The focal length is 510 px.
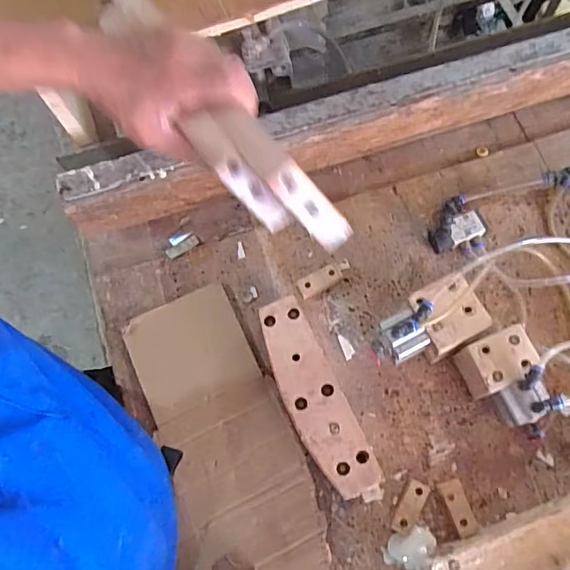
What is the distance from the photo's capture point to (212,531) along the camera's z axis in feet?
2.043

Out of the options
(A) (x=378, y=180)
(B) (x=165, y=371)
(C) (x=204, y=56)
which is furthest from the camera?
(A) (x=378, y=180)

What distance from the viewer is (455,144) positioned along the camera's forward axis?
2.650 feet

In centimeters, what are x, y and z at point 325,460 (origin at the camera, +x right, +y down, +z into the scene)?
(4.7, 20.1, 58.0)

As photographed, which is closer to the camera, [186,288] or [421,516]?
[421,516]

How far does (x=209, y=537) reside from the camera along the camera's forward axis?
2.034ft

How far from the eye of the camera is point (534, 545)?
53.2 cm

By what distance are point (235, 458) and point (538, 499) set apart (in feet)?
1.240

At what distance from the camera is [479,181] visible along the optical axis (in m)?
0.763

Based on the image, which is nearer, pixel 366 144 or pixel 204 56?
pixel 204 56

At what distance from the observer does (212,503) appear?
63.2cm

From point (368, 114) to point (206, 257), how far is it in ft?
1.013

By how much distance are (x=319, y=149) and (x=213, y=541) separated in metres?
0.532

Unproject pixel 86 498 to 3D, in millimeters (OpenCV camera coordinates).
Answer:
(-137, 148, 364)

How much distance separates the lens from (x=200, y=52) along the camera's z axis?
1.485 ft

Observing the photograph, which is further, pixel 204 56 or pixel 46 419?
pixel 204 56

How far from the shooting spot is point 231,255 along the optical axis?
2.450 ft

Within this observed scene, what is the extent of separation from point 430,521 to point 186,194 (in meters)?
0.538

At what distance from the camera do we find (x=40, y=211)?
1802 millimetres

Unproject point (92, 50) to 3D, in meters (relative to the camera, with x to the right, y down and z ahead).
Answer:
(-0.169, -0.208, 0.459)

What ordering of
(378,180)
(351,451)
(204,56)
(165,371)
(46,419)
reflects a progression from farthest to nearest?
(378,180) > (165,371) > (351,451) > (204,56) > (46,419)

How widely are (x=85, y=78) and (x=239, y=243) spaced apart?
336mm

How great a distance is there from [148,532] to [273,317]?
0.277 meters
